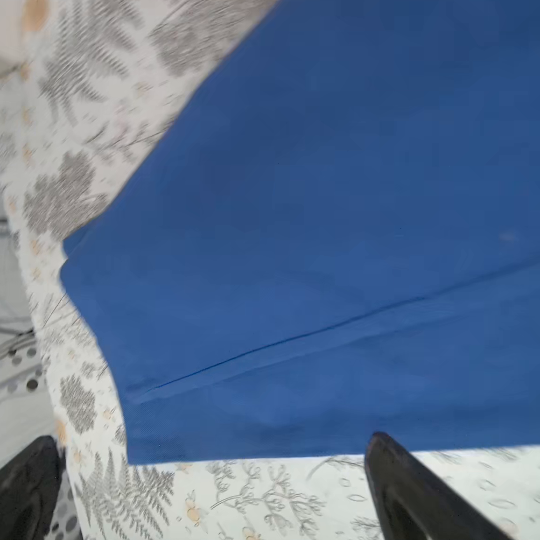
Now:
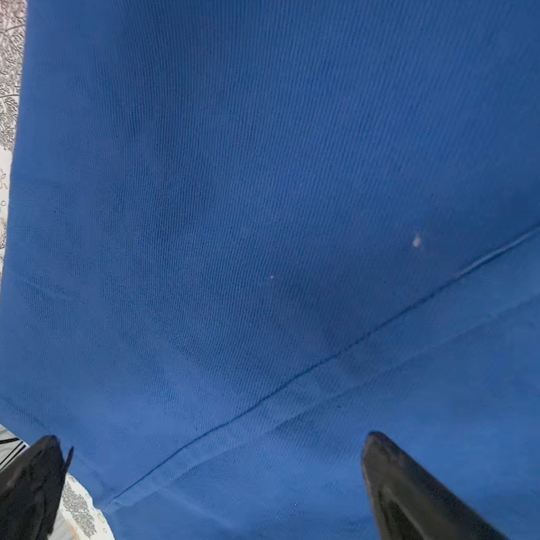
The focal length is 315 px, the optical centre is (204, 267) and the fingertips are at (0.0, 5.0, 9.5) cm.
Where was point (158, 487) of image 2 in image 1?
[209, 382]
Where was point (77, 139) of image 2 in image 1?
[268, 89]
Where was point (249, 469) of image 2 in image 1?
[312, 373]
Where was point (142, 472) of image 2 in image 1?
[197, 368]
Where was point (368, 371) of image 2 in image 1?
[439, 311]
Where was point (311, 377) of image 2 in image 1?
[399, 309]
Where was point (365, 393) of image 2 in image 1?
[429, 326]
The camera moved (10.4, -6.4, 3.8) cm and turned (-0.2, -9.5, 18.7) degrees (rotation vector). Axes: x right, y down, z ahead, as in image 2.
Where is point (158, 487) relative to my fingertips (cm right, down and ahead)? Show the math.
Match in image 1: (209, 382)
Lens distortion: small
Corrected for the turn = (209, 382) rotated by (0.2, 9.5, -18.7) degrees = (299, 367)
Disparity in x = 299 − 158 = 141 px
Pixels from centre = 299 − 204 = 95 px
Depth = (focal length × move right − pixels from centre × move ahead) ÷ disparity = (315 × 10.4 − 95 × 3.8) ÷ 141 = (3276 − 361) ÷ 141 = 2915 ÷ 141 = 20.7 cm
Right of the camera ≈ -3.1 cm
Down from the camera ≈ 13.5 cm
From the fingertips = (right, down, depth) − fingertips = (-3.1, 13.5, 20.7) − (0.0, 5.0, 9.5) = (-3.1, 8.5, 11.2) cm
Between the fingers? no
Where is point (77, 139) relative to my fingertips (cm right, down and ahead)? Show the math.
Match in image 1: (268, 89)
Lens distortion: small
Corrected for the turn = (268, 89) rotated by (0.2, 9.5, -18.7) degrees = (260, 62)
Disparity in x = 260 − 77 = 183 px
Pixels from centre = 260 − 204 = 56 px
Depth = (focal length × move right − pixels from centre × move ahead) ÷ disparity = (315 × 10.4 − 56 × 3.8) ÷ 183 = (3276 − 212.8) ÷ 183 = 3063.2 ÷ 183 = 16.7 cm
Right of the camera ≈ -6.8 cm
Down from the camera ≈ -6.4 cm
From the fingertips = (right, down, depth) − fingertips = (-6.8, -6.4, 16.7) − (0.0, 5.0, 9.5) = (-6.8, -11.4, 7.2) cm
Between the fingers? no
